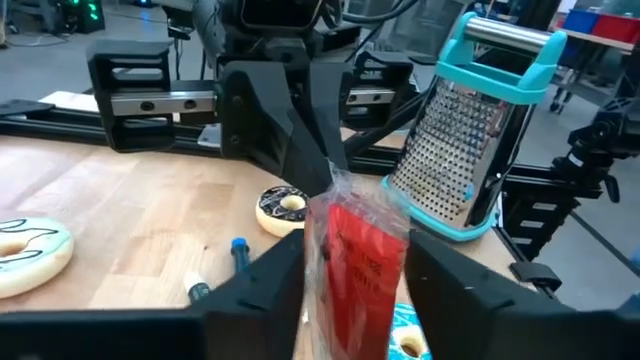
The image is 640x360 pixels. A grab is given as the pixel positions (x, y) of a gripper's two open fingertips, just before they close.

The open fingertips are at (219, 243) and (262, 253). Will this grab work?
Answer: Yes

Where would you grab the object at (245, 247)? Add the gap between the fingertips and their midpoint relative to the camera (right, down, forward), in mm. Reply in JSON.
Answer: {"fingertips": [[228, 235], [249, 274]], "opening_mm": 61, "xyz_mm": [-90, 75, 346]}

